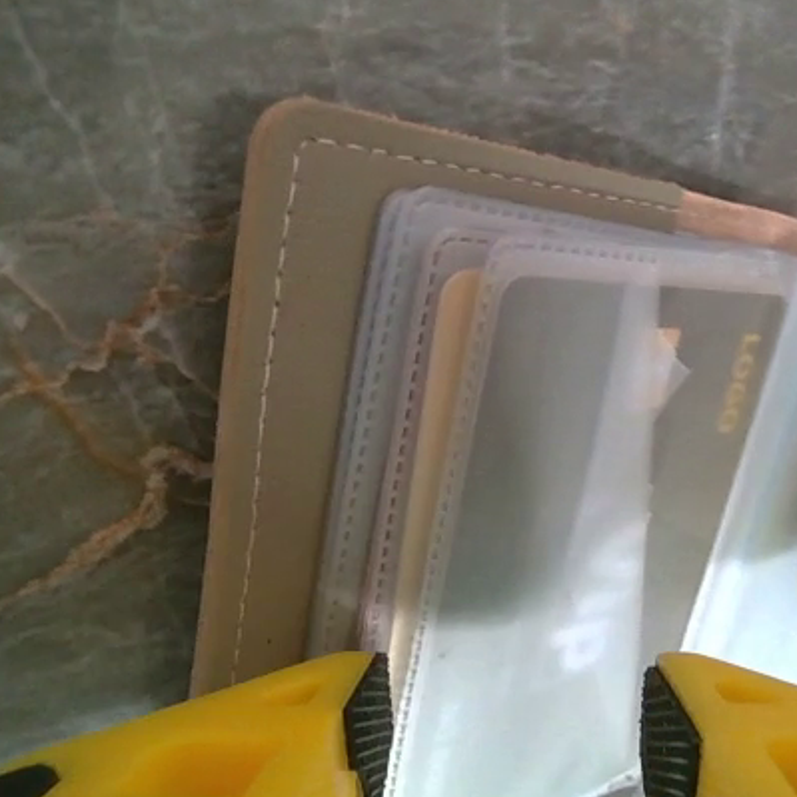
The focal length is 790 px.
Prompt: Gripper needs to go left or right to reach the card holder seen at (266, 436)? Answer in a sentence.
Response: In the photo, the card holder seen at (266, 436) is found to the left of the gripper.

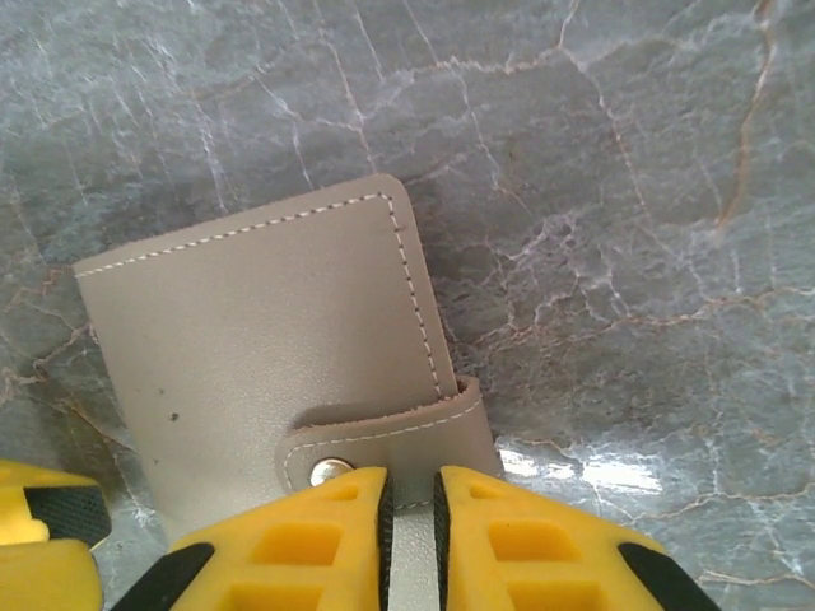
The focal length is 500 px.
Prompt: Gripper needs to go left or right to reach the card holder seen at (255, 332)? Answer in a sentence.
Response: In the photo, the card holder seen at (255, 332) is found to the left of the gripper.

